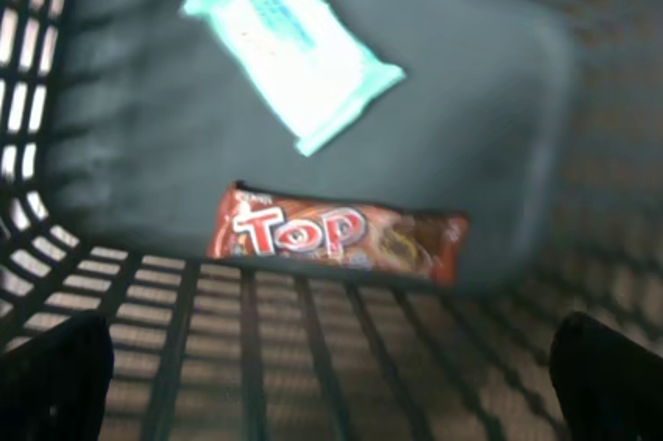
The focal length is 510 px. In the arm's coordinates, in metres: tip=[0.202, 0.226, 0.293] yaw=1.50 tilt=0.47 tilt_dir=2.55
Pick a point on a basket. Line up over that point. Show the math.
Basket: at (3, 111)
Spot straight below the gripper: (234, 192)
Error right in the picture ≈ -0.128 m
Error up in the picture ≈ 0.050 m
Picture right, in the arm's axes = (cos(yaw), sin(yaw)) = (cos(1.50), sin(1.50)) = (0.071, 0.997)
Picture up, in the arm's axes = (-sin(yaw), cos(yaw)) = (-0.997, 0.071)
Move = error right × picture right + error up × picture up = -0.128 × (0.071, 0.997) + 0.050 × (-0.997, 0.071) = (-0.059, -0.124) m
Target = tip + move = (0.202, 0.226) + (-0.059, -0.124) = (0.143, 0.102) m
Distance to move = √((-0.059)² + (-0.124)²) = 0.137 m
Lined up before the move (within 0.02 m)? 0.137 ≥ 0.02, so no
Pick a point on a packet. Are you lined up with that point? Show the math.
Packet: at (319, 75)
Spot straight below the gripper: (234, 192)
Error right in the picture ≈ 0.054 m
Error up in the picture ≈ 0.077 m
Picture right, in the arm's axes = (cos(yaw), sin(yaw)) = (cos(1.50), sin(1.50)) = (0.071, 0.997)
Picture up, in the arm's axes = (-sin(yaw), cos(yaw)) = (-0.997, 0.071)
Move = error right × picture right + error up × picture up = 0.054 × (0.071, 0.997) + 0.077 × (-0.997, 0.071) = (-0.073, 0.059) m
Target = tip + move = (0.202, 0.226) + (-0.073, 0.059) = (0.129, 0.285) m
Distance to move = √((-0.073)² + 0.059²) = 0.094 m
Lined up (within 0.02 m)? 0.094 ≥ 0.02, so no
